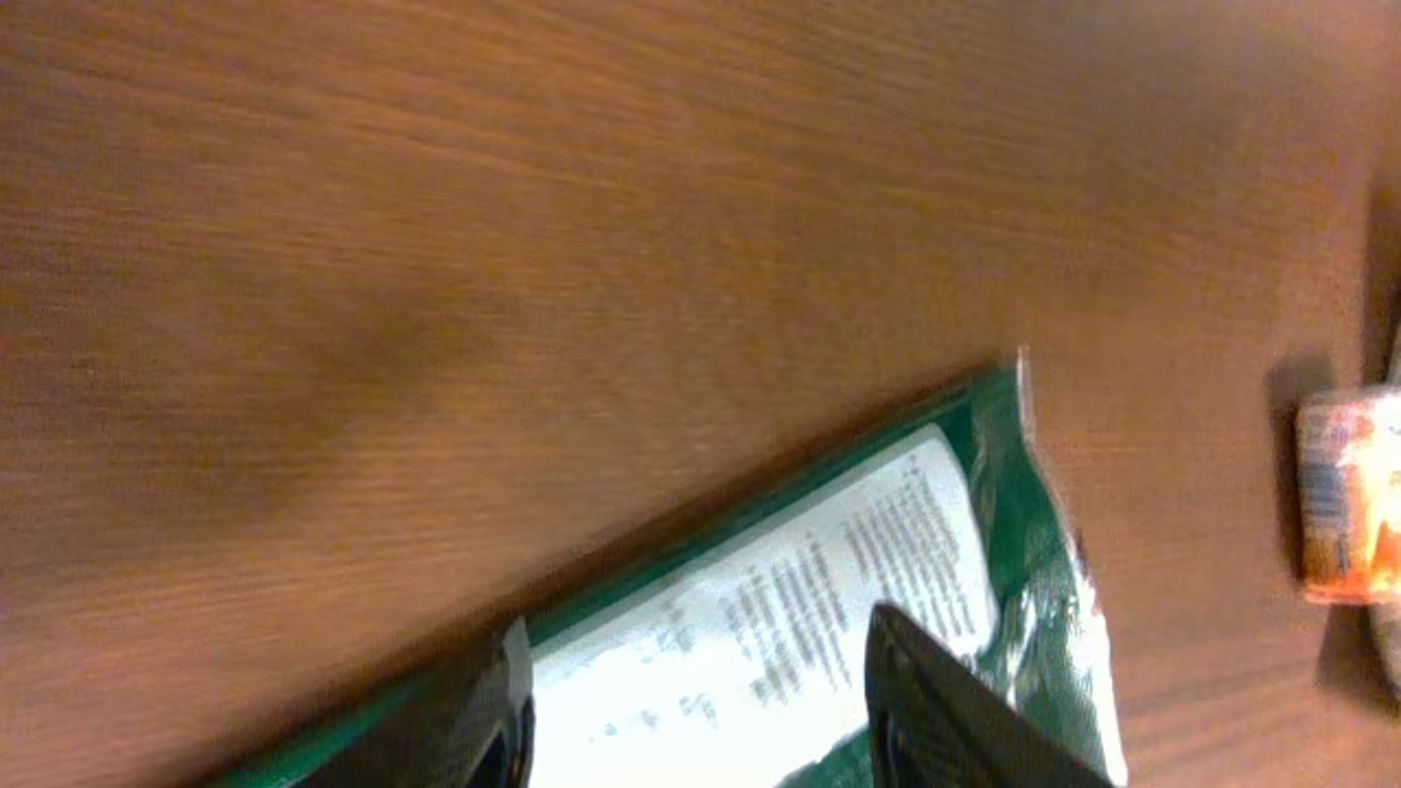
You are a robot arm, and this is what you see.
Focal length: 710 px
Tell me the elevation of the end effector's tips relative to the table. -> About 1.8 inches
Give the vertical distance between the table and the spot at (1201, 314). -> About 0.0 inches
